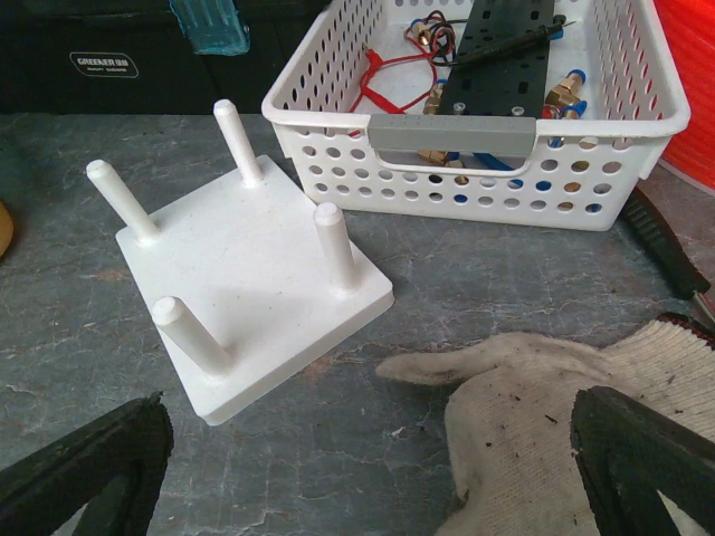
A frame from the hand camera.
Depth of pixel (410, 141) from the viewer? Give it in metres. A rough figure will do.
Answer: Roughly 0.21 m.
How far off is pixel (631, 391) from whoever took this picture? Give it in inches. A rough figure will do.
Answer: Roughly 7 in.
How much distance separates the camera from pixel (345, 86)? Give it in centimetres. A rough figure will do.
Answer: Roughly 35 cm.
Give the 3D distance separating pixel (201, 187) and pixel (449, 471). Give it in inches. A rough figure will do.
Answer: Roughly 9 in.
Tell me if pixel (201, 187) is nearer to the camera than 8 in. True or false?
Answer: False.
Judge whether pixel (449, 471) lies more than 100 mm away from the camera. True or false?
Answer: True.
